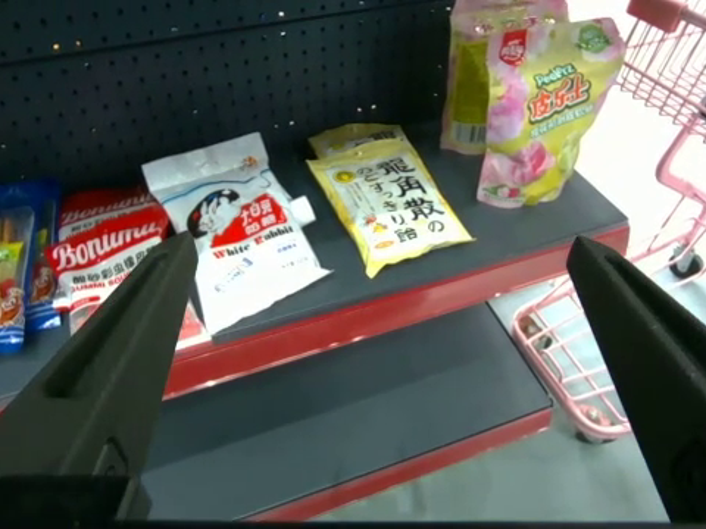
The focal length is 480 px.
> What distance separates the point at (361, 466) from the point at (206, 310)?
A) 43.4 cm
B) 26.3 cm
A
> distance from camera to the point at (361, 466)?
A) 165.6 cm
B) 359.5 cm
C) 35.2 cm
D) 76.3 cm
D
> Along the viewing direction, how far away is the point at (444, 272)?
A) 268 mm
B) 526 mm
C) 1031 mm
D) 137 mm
B
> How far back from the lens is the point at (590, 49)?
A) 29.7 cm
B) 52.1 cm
B
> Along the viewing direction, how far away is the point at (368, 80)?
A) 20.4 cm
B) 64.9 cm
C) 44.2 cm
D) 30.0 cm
B
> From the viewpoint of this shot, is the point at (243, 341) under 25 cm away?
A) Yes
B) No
B
